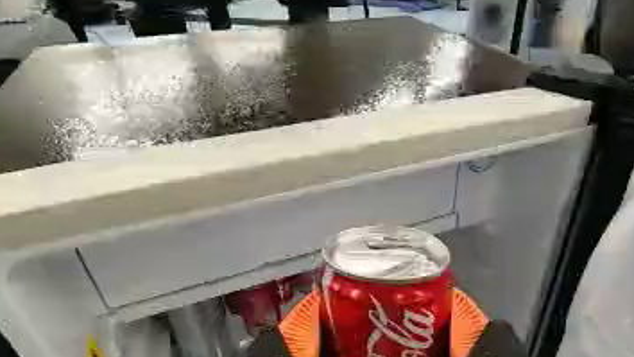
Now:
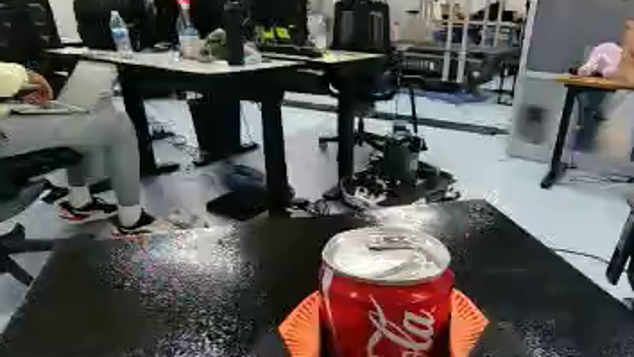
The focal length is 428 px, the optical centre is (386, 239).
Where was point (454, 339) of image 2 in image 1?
on the gripper
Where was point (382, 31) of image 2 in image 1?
out of view
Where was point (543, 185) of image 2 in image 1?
hidden
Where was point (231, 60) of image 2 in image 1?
out of view
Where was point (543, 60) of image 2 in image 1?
out of view
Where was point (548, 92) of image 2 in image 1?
out of view
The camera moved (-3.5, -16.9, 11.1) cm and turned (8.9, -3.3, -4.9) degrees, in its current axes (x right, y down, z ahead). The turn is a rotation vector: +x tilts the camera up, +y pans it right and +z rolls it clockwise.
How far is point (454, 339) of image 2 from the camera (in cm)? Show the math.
Match in image 1: it moves with the camera, so can't triangulate
Depth by eye ~ 15.9 cm
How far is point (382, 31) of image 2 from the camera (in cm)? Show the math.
Match in image 1: out of view, so can't triangulate
Depth by eye ~ 283.2 cm
